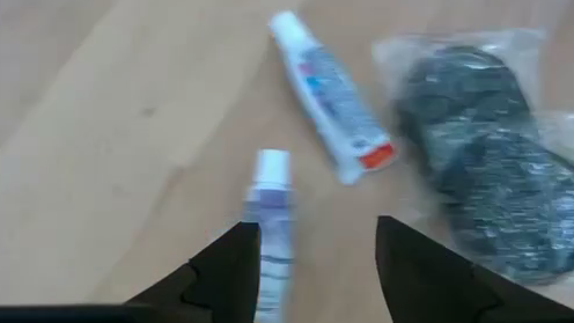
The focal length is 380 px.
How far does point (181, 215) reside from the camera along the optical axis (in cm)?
20.8

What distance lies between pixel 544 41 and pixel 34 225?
1.066 feet

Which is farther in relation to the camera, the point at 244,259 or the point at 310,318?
the point at 310,318

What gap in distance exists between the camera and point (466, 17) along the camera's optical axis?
238 mm

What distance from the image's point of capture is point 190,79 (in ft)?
0.720

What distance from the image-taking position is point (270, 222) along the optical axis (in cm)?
19.2

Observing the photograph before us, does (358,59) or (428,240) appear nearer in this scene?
(428,240)

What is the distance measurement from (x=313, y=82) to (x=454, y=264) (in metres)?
0.149

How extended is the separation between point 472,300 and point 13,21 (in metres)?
0.268

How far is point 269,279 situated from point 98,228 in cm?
9.8

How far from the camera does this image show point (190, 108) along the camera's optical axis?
21.7 centimetres

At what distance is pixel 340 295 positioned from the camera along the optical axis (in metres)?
0.208

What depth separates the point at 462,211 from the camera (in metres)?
0.197

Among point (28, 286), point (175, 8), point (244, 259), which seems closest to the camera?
point (244, 259)

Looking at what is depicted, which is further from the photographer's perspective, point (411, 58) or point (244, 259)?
point (411, 58)

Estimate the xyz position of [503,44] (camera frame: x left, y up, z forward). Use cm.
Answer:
(-13.7, 7.4, 23.7)

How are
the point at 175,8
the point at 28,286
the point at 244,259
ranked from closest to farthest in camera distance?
the point at 244,259 → the point at 28,286 → the point at 175,8

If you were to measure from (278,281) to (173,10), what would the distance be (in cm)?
16.9

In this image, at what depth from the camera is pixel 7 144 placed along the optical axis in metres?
0.207

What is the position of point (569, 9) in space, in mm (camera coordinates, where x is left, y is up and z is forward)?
(-183, 98, 244)

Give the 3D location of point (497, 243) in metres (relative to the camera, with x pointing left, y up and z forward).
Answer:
(-0.113, -0.044, 0.202)

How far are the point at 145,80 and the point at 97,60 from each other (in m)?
0.030

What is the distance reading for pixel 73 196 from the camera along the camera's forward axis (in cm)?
20.5
